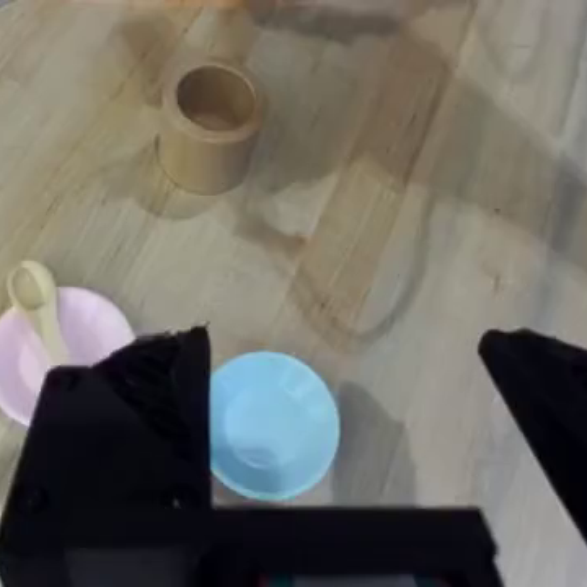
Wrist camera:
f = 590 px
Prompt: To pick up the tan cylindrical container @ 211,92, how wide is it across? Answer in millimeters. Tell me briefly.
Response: In reality, the tan cylindrical container @ 211,92 is 54 mm wide.

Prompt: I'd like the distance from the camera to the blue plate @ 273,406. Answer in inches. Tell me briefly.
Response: The blue plate @ 273,406 has a depth from the camera of 13.0 in.

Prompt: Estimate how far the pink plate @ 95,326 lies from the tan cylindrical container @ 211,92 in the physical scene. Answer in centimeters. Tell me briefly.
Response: The tan cylindrical container @ 211,92 and the pink plate @ 95,326 sit about 15.4 cm from each other.

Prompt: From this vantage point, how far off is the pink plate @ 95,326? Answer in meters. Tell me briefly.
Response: The distance from the camera to the pink plate @ 95,326 is 0.329 m.

